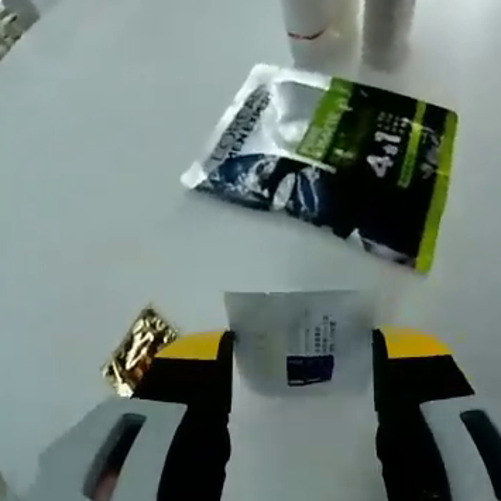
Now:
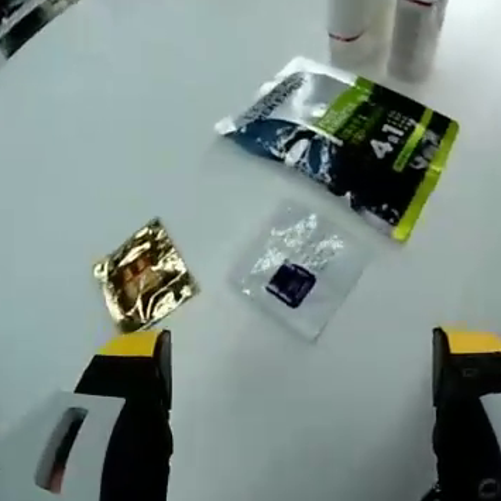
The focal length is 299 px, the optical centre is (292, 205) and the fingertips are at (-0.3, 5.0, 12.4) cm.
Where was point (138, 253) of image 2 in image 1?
[143, 349]
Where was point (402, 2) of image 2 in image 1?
out of view
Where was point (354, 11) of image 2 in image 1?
[315, 2]
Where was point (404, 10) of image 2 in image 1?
out of view
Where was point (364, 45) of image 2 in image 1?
[330, 39]
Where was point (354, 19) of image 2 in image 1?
[316, 10]
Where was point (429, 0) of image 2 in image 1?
out of view
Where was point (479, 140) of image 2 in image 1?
[479, 123]
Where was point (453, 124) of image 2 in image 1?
[451, 115]
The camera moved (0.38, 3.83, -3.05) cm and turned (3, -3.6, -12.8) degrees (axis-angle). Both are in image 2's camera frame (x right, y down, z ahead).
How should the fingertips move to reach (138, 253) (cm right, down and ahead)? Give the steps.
Same point in image 1: (143, 349)
Lens distortion: too large to triangulate
Depth by eye: about 18.1 cm
Right of the camera: about -10.4 cm
Down from the camera: about 3.3 cm
From the fingertips = (right, down, depth) - fingertips = (-10.4, 3.3, 18.1) - (-0.3, 5.0, 12.4) = (-10.1, -1.7, 5.7) cm
Between the fingers? no
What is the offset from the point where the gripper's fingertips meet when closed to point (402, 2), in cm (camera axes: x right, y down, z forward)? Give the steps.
Same point in image 1: out of view, so can't triangulate
Depth by eye: about 17.6 cm
Right of the camera: about 8.3 cm
Down from the camera: about -15.3 cm
From the fingertips = (right, down, depth) - fingertips = (8.3, -15.3, 17.6) - (-0.3, 5.0, 12.4) = (8.6, -20.3, 5.2) cm
Between the fingers? no
